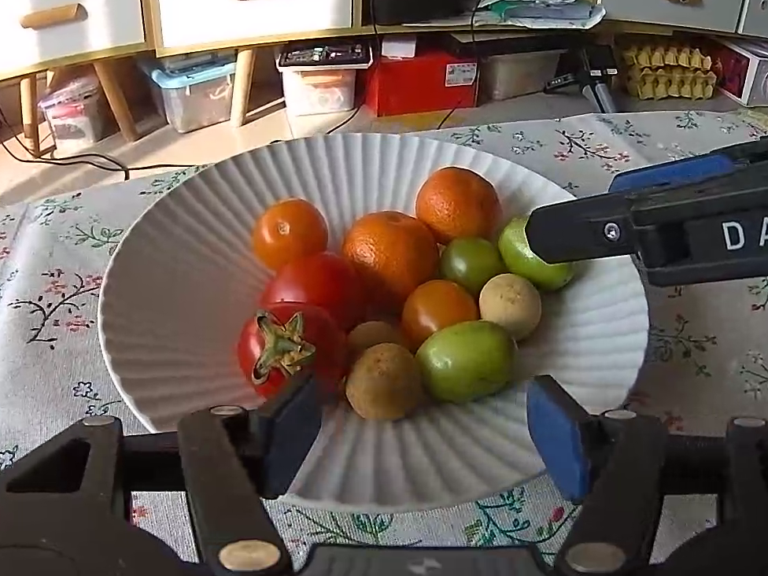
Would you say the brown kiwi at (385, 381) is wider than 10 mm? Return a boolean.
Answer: true
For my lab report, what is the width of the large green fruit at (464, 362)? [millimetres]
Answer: The large green fruit at (464, 362) has a width of 32 mm.
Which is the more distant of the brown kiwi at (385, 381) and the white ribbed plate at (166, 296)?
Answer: Comparing the brown kiwi at (385, 381) with the white ribbed plate at (166, 296), the object at greater depth is the white ribbed plate.
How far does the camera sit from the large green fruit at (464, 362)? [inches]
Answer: The distance from the camera to the large green fruit at (464, 362) is 7.3 in.
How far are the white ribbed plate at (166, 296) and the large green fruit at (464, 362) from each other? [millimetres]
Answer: From the white ribbed plate at (166, 296) to the large green fruit at (464, 362) it is 115 mm.
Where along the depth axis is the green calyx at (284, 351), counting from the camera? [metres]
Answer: The z-distance from the camera to the green calyx at (284, 351) is 0.169 m.
